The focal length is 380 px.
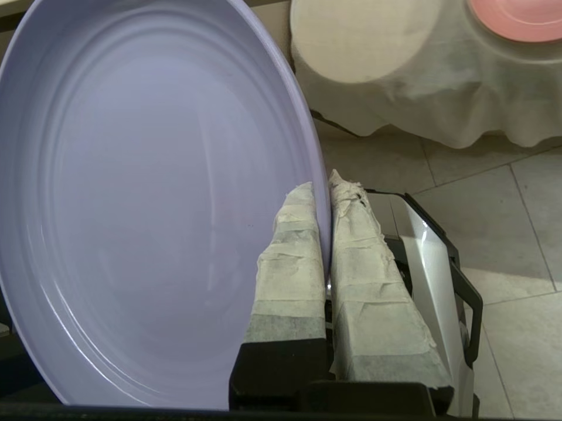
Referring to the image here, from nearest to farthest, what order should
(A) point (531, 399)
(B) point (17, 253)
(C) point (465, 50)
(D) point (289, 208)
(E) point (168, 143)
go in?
1. (D) point (289, 208)
2. (E) point (168, 143)
3. (B) point (17, 253)
4. (C) point (465, 50)
5. (A) point (531, 399)

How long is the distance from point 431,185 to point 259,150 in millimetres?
978

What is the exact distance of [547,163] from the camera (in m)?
0.895

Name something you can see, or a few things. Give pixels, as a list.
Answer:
- pink plate [542, 11]

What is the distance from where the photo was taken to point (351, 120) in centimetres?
76.5

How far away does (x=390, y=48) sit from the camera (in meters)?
0.598

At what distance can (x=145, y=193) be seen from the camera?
186 mm

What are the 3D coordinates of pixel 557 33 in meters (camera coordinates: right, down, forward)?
(0.352, -0.226, 0.468)

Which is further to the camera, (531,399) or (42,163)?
(531,399)

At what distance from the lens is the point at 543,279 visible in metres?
0.903

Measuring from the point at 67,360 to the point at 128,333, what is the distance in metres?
0.034

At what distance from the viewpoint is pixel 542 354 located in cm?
90.5

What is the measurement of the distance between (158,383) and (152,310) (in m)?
0.036

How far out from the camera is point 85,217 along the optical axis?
0.202 m

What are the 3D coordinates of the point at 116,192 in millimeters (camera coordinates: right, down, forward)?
(-83, -9, 193)

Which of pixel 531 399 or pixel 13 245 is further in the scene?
pixel 531 399

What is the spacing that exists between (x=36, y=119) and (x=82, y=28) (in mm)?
55

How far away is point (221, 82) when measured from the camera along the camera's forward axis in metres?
0.156
